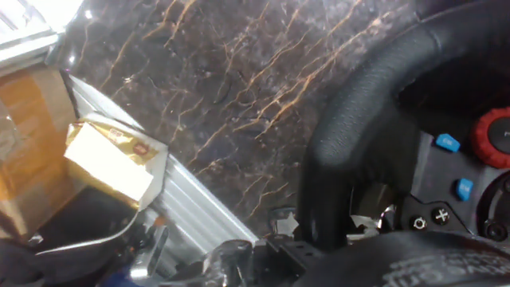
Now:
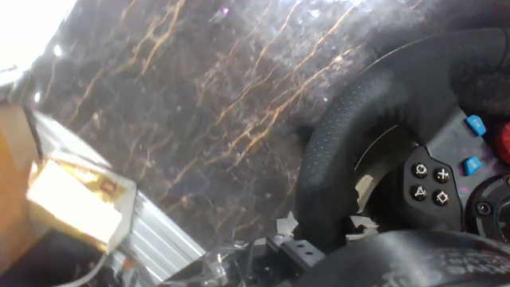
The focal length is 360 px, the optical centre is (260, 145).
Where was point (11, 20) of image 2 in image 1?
out of view
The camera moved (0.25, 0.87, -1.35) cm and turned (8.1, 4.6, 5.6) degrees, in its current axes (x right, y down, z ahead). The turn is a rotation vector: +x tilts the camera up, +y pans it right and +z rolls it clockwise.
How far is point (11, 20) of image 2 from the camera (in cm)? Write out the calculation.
Match in image 1: out of view, so can't triangulate
Depth ≈ 41.4 cm
